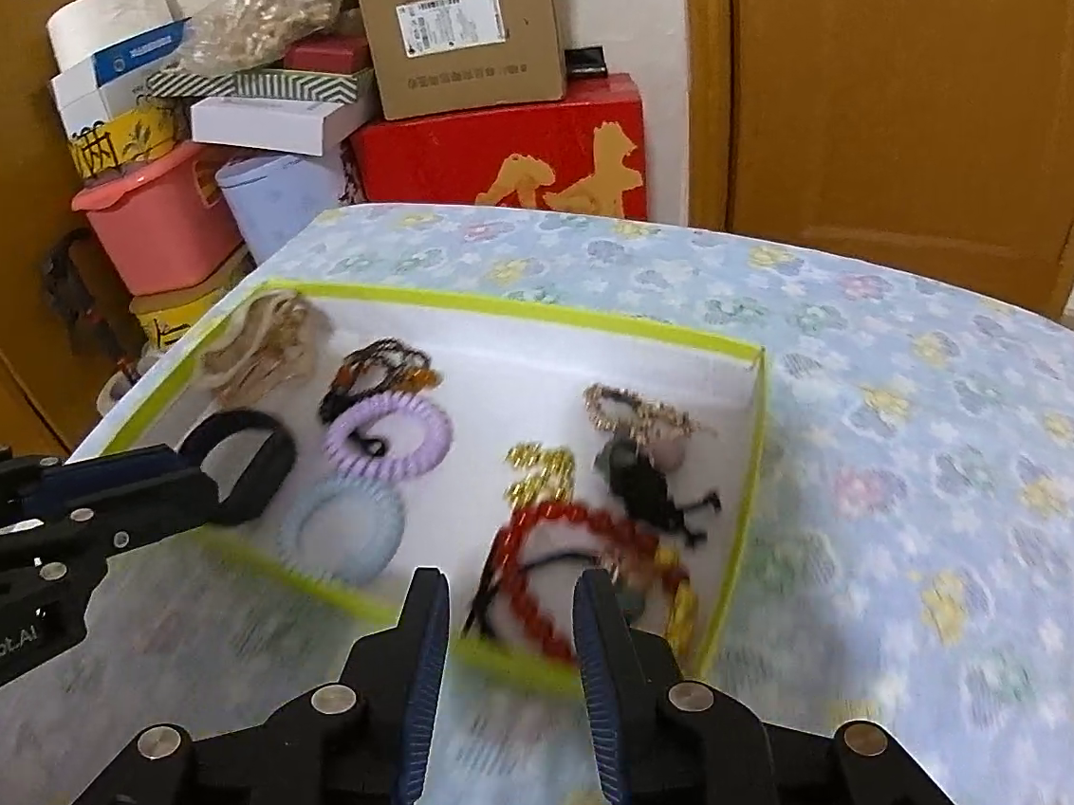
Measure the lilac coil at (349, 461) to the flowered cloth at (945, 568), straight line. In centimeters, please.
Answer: around 25.1 centimeters
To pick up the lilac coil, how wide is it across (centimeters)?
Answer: around 5.7 centimeters
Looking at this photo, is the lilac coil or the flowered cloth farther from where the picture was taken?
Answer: the lilac coil
